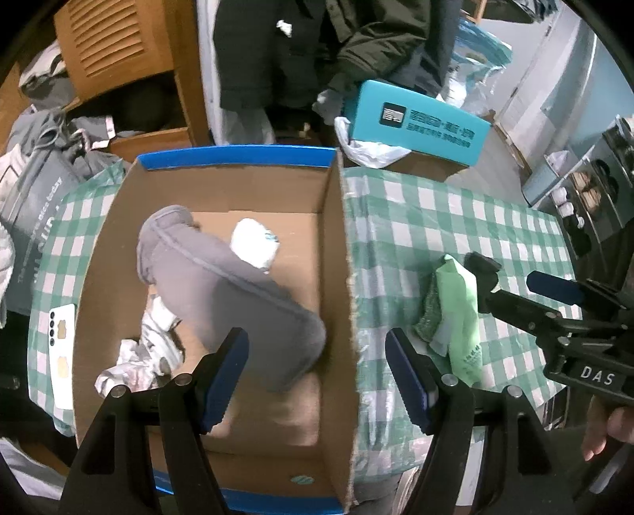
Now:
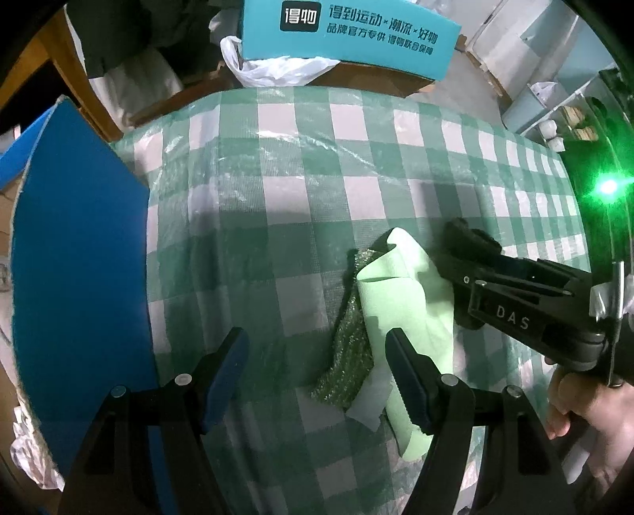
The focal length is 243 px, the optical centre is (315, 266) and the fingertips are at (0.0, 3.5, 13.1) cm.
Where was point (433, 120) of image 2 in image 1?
[468, 200]
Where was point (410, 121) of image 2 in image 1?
[456, 200]
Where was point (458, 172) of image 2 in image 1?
[481, 231]
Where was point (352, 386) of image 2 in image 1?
[433, 327]
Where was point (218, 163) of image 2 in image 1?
[371, 209]
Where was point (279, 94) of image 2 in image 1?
[394, 176]
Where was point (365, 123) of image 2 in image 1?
[434, 200]
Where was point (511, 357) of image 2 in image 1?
[516, 344]
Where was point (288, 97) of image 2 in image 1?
[398, 179]
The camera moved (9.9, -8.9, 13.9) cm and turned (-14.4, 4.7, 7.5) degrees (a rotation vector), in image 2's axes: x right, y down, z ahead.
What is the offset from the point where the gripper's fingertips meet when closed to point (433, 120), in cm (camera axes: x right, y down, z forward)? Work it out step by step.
Same point in image 1: (468, 200)
Lens distortion: too large to triangulate
Depth: about 19.0 cm
Right of the camera: about 11.8 cm
Down from the camera: about -14.7 cm
From the fingertips = (right, down, depth) - fingertips = (11.8, -14.7, 19.0) - (0.0, 3.5, 13.1) = (11.8, -18.2, 5.9) cm
Between the fingers? no
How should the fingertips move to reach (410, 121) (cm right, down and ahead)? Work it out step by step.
Same point in image 1: (456, 200)
Lens distortion: too large to triangulate
Depth: about 18.6 cm
Right of the camera: about 8.9 cm
Down from the camera: about -13.7 cm
From the fingertips = (right, down, depth) - fingertips = (8.9, -13.7, 18.6) - (0.0, 3.5, 13.1) = (8.9, -17.2, 5.5) cm
Between the fingers? no
